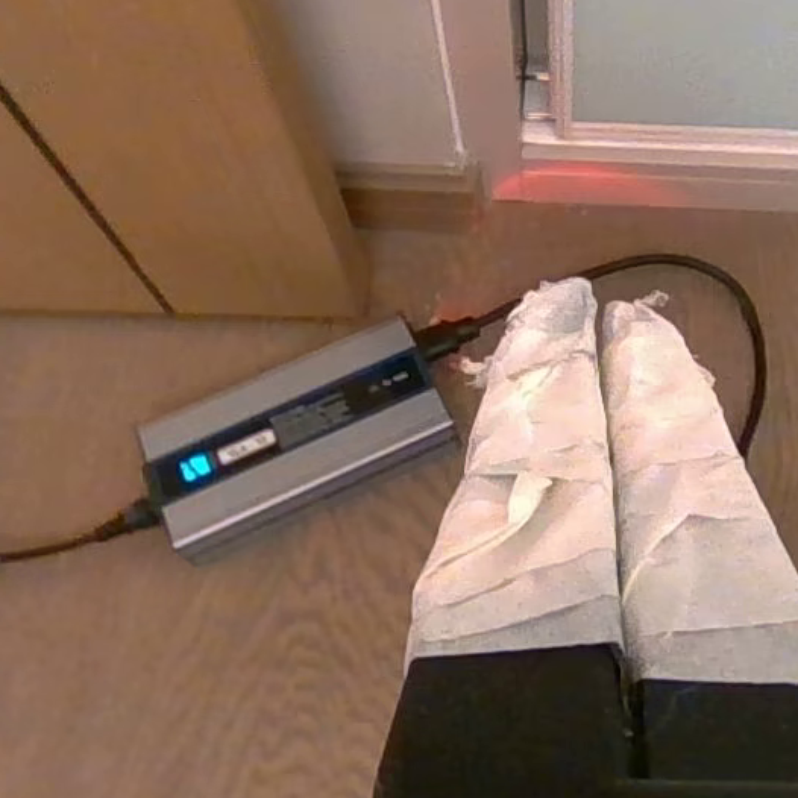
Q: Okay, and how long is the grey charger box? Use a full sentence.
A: Based on the photo, the length of the grey charger box is estimated at 0.23 meters.
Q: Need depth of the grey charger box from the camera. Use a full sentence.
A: The depth of the grey charger box is 0.75 meters.
